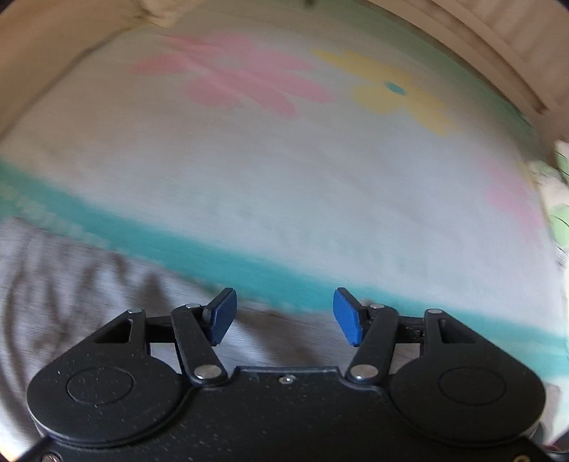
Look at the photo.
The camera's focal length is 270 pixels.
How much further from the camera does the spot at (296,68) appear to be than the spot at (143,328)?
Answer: About 24.6 centimeters.
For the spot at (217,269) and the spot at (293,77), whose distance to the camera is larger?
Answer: The spot at (293,77), I'd say.
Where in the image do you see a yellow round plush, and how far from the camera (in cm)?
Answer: I can't tell, because I don't see any yellow round plush.
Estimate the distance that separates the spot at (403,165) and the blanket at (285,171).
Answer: That's roughly 15.8 centimeters.
